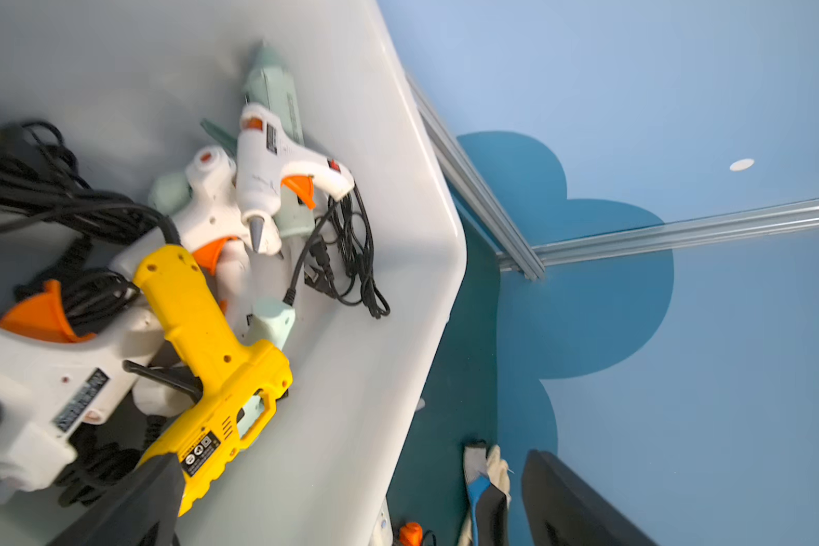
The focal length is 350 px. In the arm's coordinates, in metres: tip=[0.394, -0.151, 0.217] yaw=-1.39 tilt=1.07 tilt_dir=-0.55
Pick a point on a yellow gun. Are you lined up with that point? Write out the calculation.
Yellow gun: at (237, 371)
Where the gripper would land if it went straight down: (140, 404)
Error right in the picture ≈ 0.036 m
Error up in the picture ≈ 0.016 m
Picture right, in the arm's axes = (cos(yaw), sin(yaw)) = (cos(-1.39), sin(-1.39)) = (0.180, -0.984)
Picture up, in the arm's axes = (-sin(yaw), cos(yaw)) = (0.984, 0.180)
Move = error right × picture right + error up × picture up = 0.036 × (0.180, -0.984) + 0.016 × (0.984, 0.180) = (0.022, -0.033) m
Target = tip + move = (0.394, -0.151) + (0.022, -0.033) = (0.416, -0.184) m
Distance to move = √(0.022² + (-0.033)²) = 0.040 m
Lined up (within 0.02 m)? 0.040 ≥ 0.02, so no
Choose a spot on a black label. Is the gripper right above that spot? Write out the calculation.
Black label: at (95, 382)
Where the gripper would land if it went straight down: (140, 404)
Error right in the picture ≈ -0.023 m
Error up in the picture ≈ 0.012 m
Picture right, in the arm's axes = (cos(yaw), sin(yaw)) = (cos(-1.39), sin(-1.39)) = (0.180, -0.984)
Picture up, in the arm's axes = (-sin(yaw), cos(yaw)) = (0.984, 0.180)
Move = error right × picture right + error up × picture up = -0.023 × (0.180, -0.984) + 0.012 × (0.984, 0.180) = (0.008, 0.025) m
Target = tip + move = (0.394, -0.151) + (0.008, 0.025) = (0.402, -0.126) m
Distance to move = √(0.008² + 0.025²) = 0.026 m
Lined up (within 0.02 m)? 0.026 ≥ 0.02, so no
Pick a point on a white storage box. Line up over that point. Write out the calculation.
White storage box: at (99, 27)
Where the gripper would land if it went straight down: (140, 404)
Error right in the picture ≈ -0.053 m
Error up in the picture ≈ 0.171 m
Picture right, in the arm's axes = (cos(yaw), sin(yaw)) = (cos(-1.39), sin(-1.39)) = (0.180, -0.984)
Picture up, in the arm's axes = (-sin(yaw), cos(yaw)) = (0.984, 0.180)
Move = error right × picture right + error up × picture up = -0.053 × (0.180, -0.984) + 0.171 × (0.984, 0.180) = (0.159, 0.083) m
Target = tip + move = (0.394, -0.151) + (0.159, 0.083) = (0.553, -0.068) m
Distance to move = √(0.159² + 0.083²) = 0.179 m
Lined up already (within 0.02 m)? 0.179 ≥ 0.02, so no
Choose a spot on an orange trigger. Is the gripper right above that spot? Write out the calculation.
Orange trigger: at (299, 183)
Where the gripper would land if it went straight down: (140, 404)
Error right in the picture ≈ 0.082 m
Error up in the picture ≈ 0.143 m
Picture right, in the arm's axes = (cos(yaw), sin(yaw)) = (cos(-1.39), sin(-1.39)) = (0.180, -0.984)
Picture up, in the arm's axes = (-sin(yaw), cos(yaw)) = (0.984, 0.180)
Move = error right × picture right + error up × picture up = 0.082 × (0.180, -0.984) + 0.143 × (0.984, 0.180) = (0.155, -0.055) m
Target = tip + move = (0.394, -0.151) + (0.155, -0.055) = (0.549, -0.206) m
Distance to move = √(0.155² + (-0.055)²) = 0.164 m
Lined up (within 0.02 m)? 0.164 ≥ 0.02, so no
